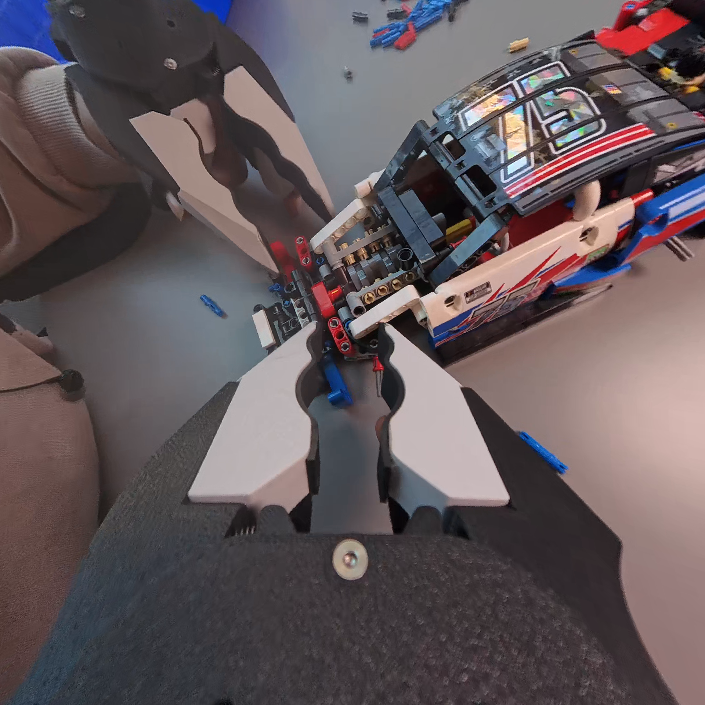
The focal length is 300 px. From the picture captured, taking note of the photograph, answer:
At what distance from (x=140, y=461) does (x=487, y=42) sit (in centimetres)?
40.8

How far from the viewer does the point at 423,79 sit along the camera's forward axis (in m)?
0.239

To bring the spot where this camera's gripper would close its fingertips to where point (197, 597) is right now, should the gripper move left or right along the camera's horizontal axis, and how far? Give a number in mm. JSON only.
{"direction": "left", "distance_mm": 24}

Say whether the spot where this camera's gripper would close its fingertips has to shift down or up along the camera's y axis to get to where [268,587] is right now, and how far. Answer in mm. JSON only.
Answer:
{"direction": "down", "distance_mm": 51}

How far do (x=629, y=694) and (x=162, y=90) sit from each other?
0.262 meters

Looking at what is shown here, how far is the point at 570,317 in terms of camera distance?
162mm

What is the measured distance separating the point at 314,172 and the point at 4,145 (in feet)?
0.744

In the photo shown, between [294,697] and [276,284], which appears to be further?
[276,284]

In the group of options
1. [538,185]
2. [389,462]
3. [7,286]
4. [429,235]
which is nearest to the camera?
[389,462]

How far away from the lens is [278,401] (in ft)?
0.285

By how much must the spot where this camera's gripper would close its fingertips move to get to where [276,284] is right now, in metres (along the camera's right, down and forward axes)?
(-0.053, -0.033, 0.054)

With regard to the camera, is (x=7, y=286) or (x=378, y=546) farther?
(x=7, y=286)

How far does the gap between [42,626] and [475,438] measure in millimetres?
224

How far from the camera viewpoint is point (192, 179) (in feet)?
0.527

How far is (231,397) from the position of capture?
0.291ft

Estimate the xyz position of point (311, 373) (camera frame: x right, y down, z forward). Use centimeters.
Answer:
(-1.4, 0.7, 10.2)

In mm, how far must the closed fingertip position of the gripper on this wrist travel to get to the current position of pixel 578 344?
121

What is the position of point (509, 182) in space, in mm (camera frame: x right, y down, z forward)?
(60, -65, 112)

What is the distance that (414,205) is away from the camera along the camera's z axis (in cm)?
14.3

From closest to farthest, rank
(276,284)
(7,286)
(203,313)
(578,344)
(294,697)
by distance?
(294,697) < (578,344) < (276,284) < (203,313) < (7,286)

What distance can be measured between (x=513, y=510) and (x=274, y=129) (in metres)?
0.218

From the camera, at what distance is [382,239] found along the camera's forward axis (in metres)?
0.166

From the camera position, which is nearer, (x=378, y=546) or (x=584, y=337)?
(x=378, y=546)

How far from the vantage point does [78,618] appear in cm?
4.6

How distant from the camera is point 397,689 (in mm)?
38

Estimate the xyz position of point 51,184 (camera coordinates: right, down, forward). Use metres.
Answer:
(-0.235, -0.131, 0.231)

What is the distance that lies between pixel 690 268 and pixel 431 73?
22.9 centimetres
